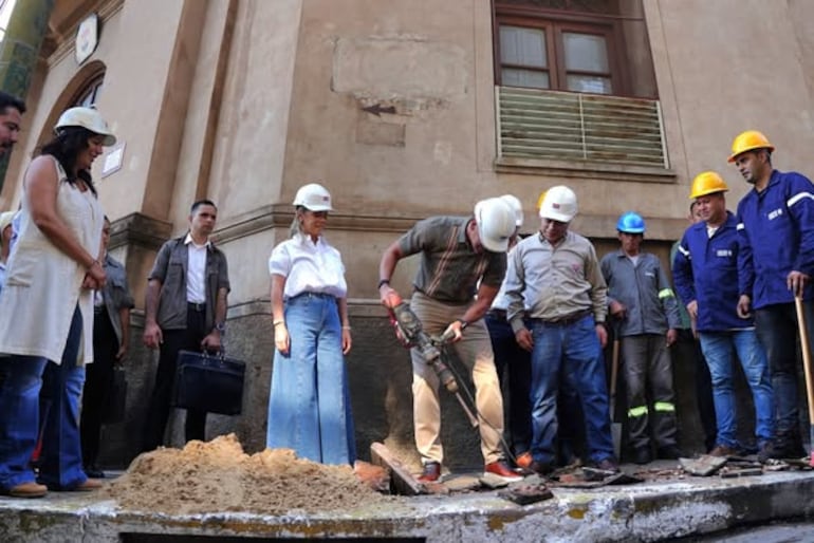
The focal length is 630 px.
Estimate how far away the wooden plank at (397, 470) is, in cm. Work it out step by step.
Opposite edges: (371, 443), (421, 494)
Actual span ≈ 38.5 cm
Span in the image = √((421 - 371)² + (494 - 443)²) = 71 px
Distance from the camera = focal length · actual span / span in the image = 630 · 38.5 / 71 = 341.6 cm
